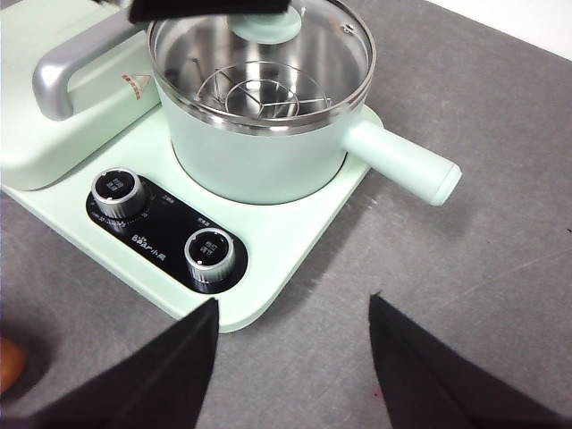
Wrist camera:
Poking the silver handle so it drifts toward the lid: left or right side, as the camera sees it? left
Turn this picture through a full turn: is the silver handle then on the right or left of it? left
